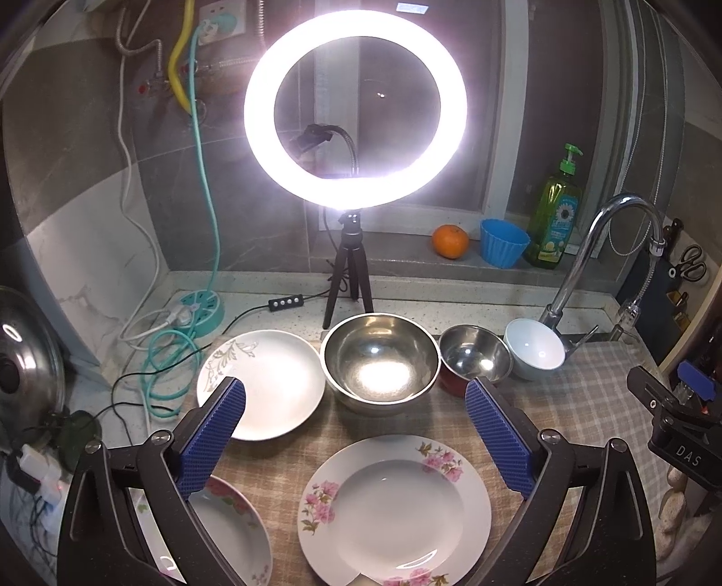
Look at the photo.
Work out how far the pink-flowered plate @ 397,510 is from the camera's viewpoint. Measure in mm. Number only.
236
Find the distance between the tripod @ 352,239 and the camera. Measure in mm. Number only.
397
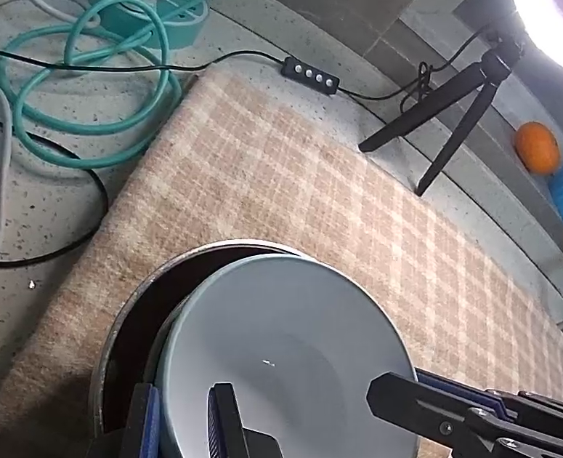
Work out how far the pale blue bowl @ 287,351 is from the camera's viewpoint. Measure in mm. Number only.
182
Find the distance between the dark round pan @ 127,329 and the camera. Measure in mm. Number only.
145
